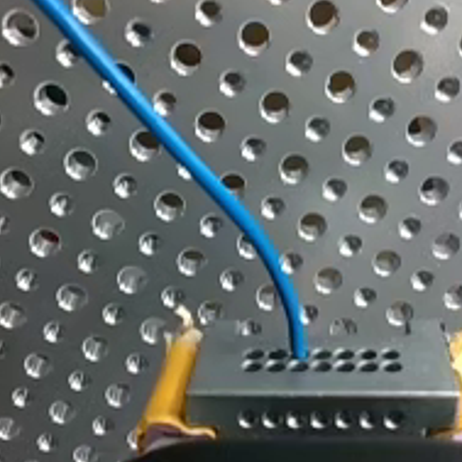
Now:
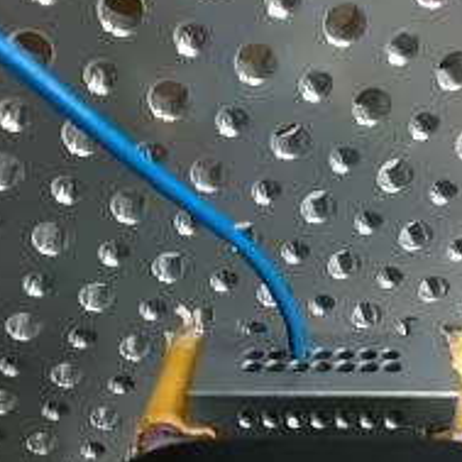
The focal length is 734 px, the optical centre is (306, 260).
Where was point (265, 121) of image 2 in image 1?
hidden
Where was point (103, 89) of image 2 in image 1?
hidden
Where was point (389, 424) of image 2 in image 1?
moved
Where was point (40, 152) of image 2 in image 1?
hidden
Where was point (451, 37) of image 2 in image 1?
out of view
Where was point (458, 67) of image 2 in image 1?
out of view
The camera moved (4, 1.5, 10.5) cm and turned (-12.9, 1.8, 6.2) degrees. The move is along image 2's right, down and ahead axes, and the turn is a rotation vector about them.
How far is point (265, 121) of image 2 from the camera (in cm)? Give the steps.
In image 1: hidden, so can't triangulate
Depth by eye ≈ 16.5 cm
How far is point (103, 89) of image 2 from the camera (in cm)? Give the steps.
In image 1: hidden, so can't triangulate
Depth by eye ≈ 15.5 cm
